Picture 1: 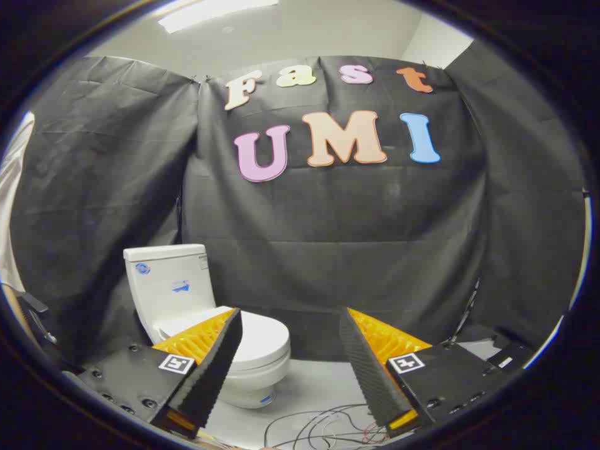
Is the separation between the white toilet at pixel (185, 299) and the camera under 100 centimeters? Yes.
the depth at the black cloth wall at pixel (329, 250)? 83.3 centimeters.
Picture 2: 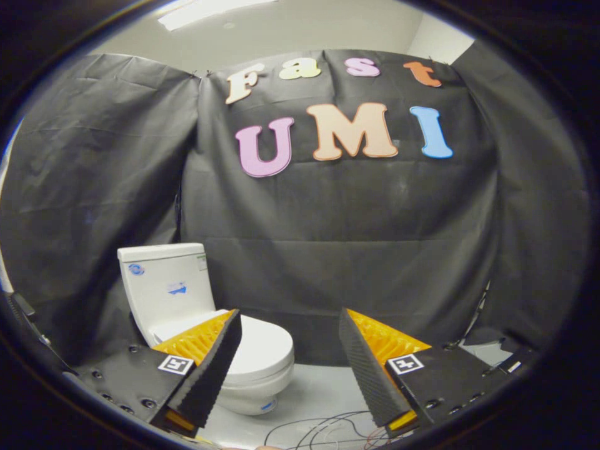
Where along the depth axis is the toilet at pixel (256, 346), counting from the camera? 42.0 centimeters.
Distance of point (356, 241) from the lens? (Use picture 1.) 81.0 centimeters.
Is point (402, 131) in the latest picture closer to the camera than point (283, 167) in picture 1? Yes.
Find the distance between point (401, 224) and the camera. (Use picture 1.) 76.8 centimeters.
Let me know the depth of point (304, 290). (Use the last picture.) 80.2 centimeters.
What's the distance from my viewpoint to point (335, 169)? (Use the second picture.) 75.3 centimeters.
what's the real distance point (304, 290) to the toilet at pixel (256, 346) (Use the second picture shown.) 40.5 centimeters.
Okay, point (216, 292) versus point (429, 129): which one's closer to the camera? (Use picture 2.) Point (429, 129).
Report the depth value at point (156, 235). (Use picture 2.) 79.8 centimeters.
